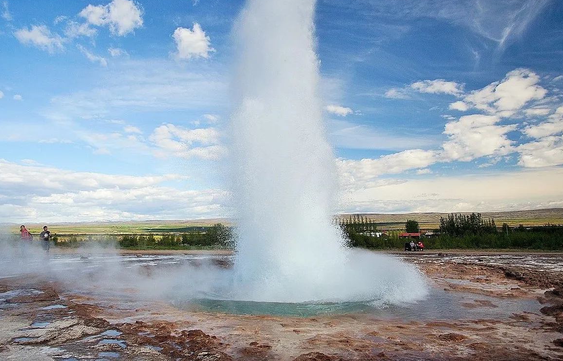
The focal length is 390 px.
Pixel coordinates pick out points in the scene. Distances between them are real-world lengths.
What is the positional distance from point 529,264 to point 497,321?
49.9 ft

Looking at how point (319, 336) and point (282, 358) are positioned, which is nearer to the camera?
point (282, 358)

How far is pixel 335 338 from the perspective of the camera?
6600 millimetres

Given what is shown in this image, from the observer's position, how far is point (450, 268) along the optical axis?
60.5 ft

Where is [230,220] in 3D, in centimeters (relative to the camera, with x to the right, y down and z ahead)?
(-174, 138, 1342)

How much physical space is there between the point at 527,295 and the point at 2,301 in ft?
45.9

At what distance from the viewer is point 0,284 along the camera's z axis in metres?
13.1

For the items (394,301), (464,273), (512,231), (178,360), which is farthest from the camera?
(512,231)

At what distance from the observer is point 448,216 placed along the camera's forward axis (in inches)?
1775

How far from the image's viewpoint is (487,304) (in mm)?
9687

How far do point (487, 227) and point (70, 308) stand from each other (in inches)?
1646

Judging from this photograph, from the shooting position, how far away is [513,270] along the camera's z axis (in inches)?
663

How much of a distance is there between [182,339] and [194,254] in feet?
85.6

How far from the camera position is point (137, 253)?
3375 centimetres

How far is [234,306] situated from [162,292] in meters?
3.49

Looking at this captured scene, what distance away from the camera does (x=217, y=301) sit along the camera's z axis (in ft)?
34.0

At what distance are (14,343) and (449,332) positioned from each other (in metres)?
7.23

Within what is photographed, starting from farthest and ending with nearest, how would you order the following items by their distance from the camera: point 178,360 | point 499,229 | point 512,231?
point 499,229 > point 512,231 > point 178,360

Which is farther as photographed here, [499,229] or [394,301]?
[499,229]

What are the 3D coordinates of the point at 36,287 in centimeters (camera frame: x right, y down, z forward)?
(-776, 340, 1247)

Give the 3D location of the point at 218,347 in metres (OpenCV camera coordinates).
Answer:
(-0.97, 2.57, 6.06)

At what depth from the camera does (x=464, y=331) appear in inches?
277

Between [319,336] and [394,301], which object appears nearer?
[319,336]
